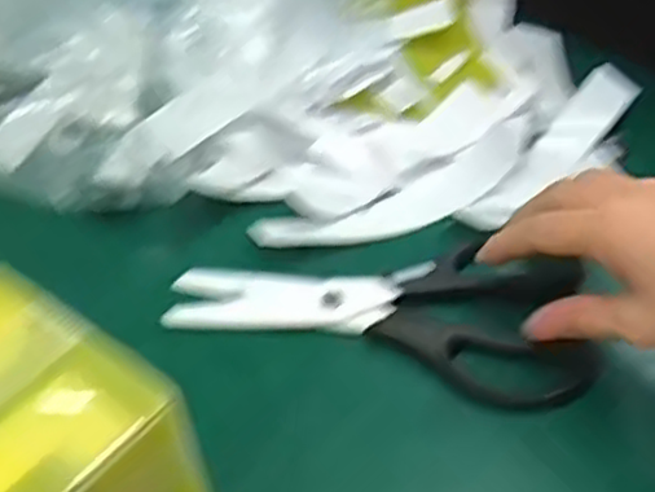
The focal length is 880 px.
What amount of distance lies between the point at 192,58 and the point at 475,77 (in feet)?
0.49

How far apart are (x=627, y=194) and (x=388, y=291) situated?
4.69 inches

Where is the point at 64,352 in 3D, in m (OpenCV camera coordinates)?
(-0.062, 0.026, 0.215)

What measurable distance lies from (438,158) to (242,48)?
0.12m

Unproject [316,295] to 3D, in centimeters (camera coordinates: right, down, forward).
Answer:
(-0.5, 2.3, 40.7)

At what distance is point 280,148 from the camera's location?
473 millimetres

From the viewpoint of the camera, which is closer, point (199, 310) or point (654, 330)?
point (654, 330)

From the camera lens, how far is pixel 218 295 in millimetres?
410

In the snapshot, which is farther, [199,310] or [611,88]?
[611,88]

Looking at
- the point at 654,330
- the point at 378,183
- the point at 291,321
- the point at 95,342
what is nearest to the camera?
the point at 95,342

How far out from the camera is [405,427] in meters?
0.36

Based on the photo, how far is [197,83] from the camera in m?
0.47

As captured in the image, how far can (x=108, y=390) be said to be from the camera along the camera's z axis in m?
0.21

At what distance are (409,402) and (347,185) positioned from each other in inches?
5.21

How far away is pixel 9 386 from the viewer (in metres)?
0.21

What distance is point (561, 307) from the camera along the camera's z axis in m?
0.35

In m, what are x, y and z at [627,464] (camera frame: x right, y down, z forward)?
(0.122, 0.089, 0.344)

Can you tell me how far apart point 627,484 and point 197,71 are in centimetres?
29.3

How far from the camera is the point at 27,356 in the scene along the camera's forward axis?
8.43 inches

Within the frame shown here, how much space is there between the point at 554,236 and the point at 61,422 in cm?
21.0

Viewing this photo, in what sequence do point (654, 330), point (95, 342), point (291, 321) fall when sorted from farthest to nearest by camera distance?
point (291, 321) → point (654, 330) → point (95, 342)

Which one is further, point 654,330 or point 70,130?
point 70,130

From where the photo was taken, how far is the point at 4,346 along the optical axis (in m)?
0.22
